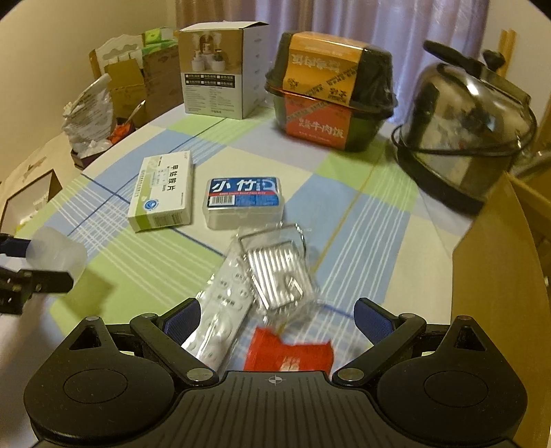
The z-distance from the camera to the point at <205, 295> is twenty-one centimetres.
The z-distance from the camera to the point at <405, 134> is thirty-five centimetres.
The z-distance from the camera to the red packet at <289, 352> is eighteen centimetres.
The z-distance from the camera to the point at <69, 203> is thirty centimetres.
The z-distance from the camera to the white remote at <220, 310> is twenty centimetres.
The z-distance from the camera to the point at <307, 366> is seventeen centimetres.
